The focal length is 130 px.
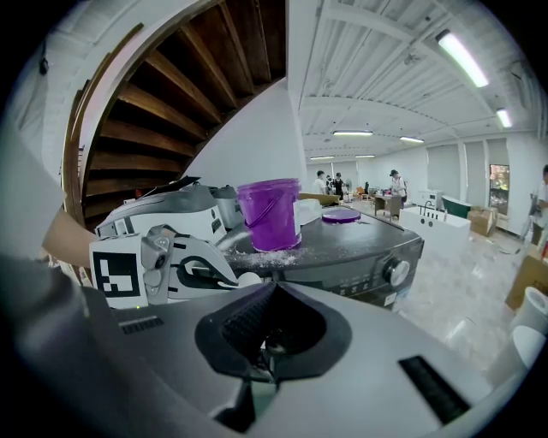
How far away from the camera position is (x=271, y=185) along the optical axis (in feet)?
0.855

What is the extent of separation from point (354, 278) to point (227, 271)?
0.812 feet

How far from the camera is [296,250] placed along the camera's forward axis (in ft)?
0.964

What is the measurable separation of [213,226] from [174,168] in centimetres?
142.2

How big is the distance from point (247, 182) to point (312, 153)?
12.853 ft

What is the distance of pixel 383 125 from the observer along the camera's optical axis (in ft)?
8.567

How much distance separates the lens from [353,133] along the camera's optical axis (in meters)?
2.767

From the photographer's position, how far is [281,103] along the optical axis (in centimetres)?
135.5

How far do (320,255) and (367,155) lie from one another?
6.126m

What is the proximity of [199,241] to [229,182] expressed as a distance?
163.8cm

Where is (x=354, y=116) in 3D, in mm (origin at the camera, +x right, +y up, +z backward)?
(1906, 2558, -2417)

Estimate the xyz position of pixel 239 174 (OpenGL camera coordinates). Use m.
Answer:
(-0.494, 0.595, -1.597)

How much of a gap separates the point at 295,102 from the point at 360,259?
2.393 m

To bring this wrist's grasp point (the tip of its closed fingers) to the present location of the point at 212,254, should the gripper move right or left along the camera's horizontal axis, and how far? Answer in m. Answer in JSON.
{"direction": "left", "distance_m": 0.084}

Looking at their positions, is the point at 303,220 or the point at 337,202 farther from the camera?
the point at 337,202

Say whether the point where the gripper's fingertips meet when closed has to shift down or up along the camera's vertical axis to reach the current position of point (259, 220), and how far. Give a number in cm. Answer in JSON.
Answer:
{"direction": "up", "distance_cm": 5.1}

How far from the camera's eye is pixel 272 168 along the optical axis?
1.601 meters

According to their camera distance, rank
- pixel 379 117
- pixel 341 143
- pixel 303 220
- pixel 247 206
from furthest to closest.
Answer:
1. pixel 341 143
2. pixel 379 117
3. pixel 303 220
4. pixel 247 206

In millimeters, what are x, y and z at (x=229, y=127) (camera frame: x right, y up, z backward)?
(-619, 1192, -1395)

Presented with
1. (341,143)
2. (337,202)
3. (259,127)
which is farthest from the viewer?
(341,143)

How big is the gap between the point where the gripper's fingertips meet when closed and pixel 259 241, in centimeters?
21.1

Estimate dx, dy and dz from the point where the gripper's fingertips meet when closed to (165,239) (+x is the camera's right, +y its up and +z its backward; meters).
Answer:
(-0.131, 0.029, -0.024)

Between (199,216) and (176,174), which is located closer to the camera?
(199,216)

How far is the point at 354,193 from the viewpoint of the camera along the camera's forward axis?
5.329m

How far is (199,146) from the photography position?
4.670 ft

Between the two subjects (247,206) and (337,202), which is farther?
(337,202)

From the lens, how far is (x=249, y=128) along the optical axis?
143.0cm
